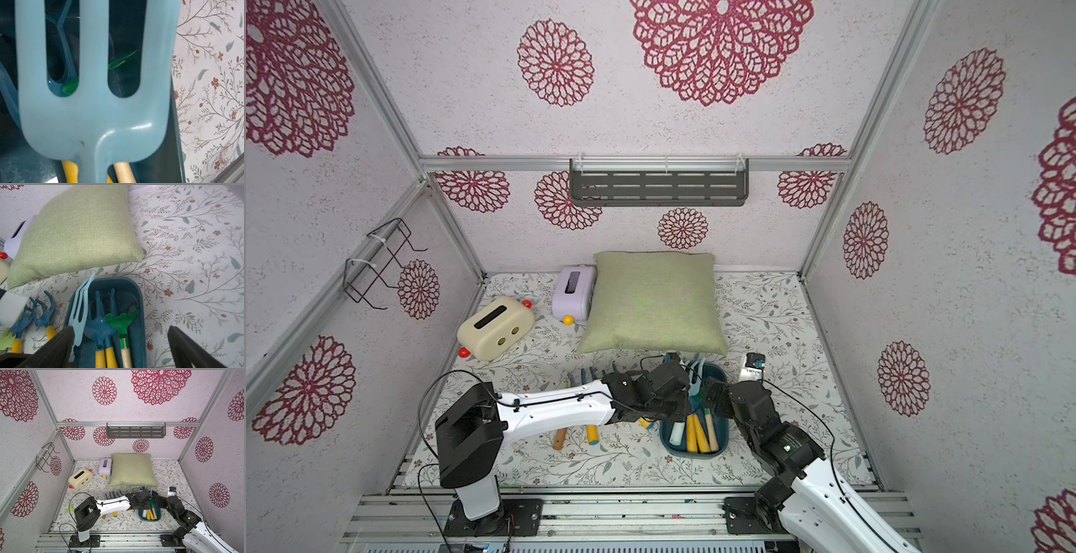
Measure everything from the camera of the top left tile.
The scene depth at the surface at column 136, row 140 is 7.2 centimeters.
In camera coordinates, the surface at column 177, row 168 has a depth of 16.7 centimeters.
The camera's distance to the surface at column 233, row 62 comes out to 36.6 centimeters.
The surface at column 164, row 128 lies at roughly 7.7 centimeters from the camera.
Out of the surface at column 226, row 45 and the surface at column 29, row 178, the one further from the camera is the surface at column 226, row 45.
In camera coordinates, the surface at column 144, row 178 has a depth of 19.8 centimeters.
